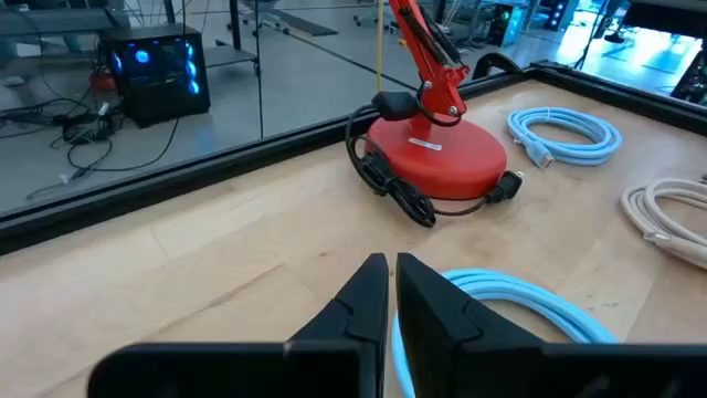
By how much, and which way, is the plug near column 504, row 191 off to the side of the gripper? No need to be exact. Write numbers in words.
Twelve centimetres to the right
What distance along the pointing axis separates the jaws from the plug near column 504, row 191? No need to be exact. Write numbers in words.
Twenty-one centimetres
